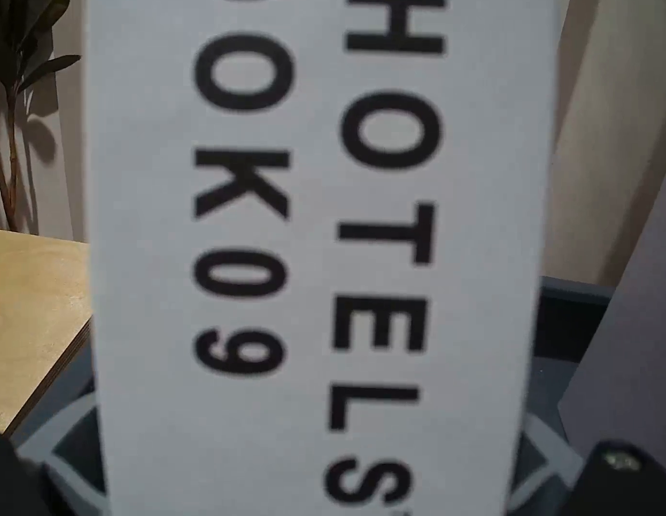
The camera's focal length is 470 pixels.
How far is the spot at pixel [392, 405] from where the picture was taken, in centimeters? A rough figure will do.

5 centimeters

Relative to the camera, is the spot at pixel [627, 40] farther off than the spot at pixel [420, 434]?

yep

Distance of the spot at pixel [425, 176] from camera < 10 centimeters?

yep

Of the spot at pixel [563, 49] and the spot at pixel [76, 270], which lies nearer to the camera?

the spot at pixel [76, 270]

